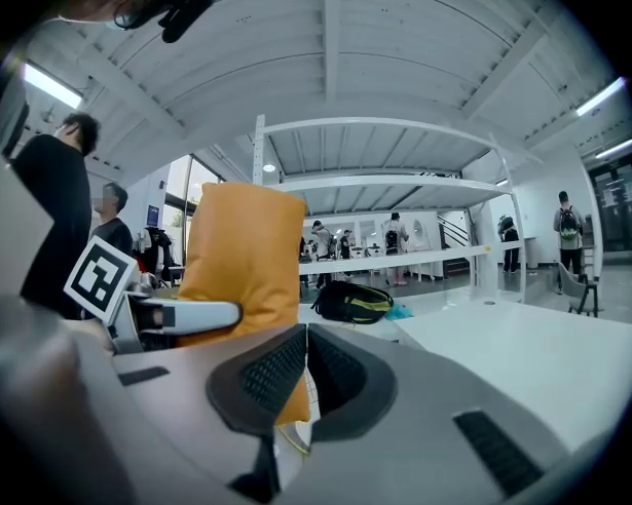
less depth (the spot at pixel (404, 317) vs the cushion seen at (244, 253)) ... the cushion seen at (244, 253)
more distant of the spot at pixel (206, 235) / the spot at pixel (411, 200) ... the spot at pixel (411, 200)
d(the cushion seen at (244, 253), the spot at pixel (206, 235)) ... 5.3 cm
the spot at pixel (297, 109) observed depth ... 134.1 cm
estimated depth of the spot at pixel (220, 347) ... 6.6 cm
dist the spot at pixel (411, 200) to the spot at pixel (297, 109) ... 153.8 cm
